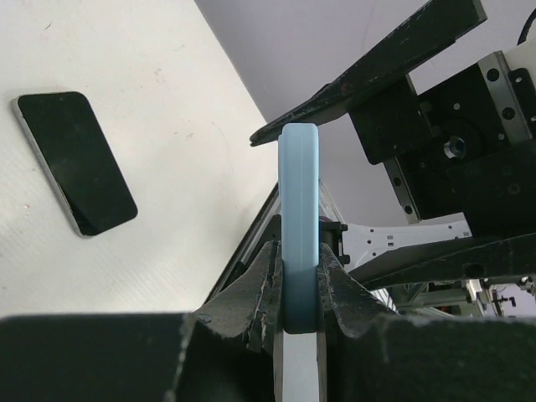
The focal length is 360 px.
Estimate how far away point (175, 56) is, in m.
0.53
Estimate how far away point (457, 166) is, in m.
0.20
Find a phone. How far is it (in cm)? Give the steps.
Position in the image: (55, 115)
Opposite edges: (45, 94), (112, 228)
Apparent size = sqrt((112 - 45)^2 + (228 - 94)^2) = 150 px
Real size ≈ 14.5 cm
Distance = focal length * real size / apparent size = 360 * 14.5 / 150 = 34.8 cm
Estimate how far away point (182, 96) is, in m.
0.52
